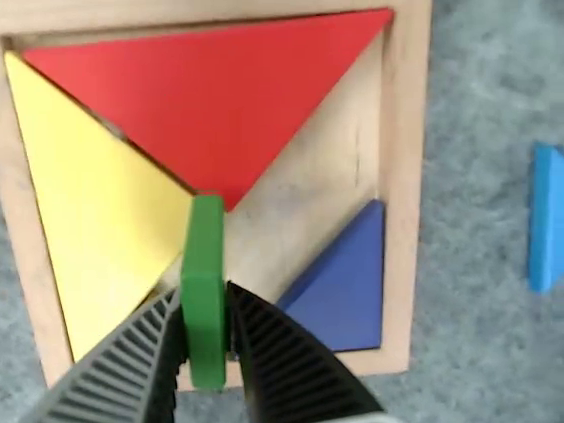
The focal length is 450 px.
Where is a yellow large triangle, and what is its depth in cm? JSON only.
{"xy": [95, 230], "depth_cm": 13.2}
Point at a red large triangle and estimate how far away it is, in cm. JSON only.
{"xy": [215, 111], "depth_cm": 12.4}
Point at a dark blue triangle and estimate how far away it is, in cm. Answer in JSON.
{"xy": [344, 285], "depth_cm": 14.2}
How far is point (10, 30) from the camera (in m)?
0.117
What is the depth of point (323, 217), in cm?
14.3
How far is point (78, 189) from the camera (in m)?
0.129
